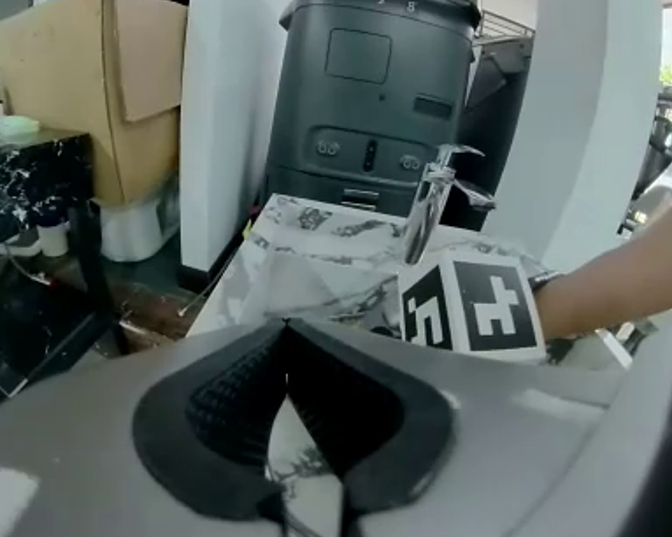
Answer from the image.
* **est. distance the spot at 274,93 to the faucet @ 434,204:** 39 inches
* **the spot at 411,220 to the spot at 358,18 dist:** 21 inches
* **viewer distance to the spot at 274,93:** 38 inches
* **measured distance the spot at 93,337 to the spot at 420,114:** 43 inches
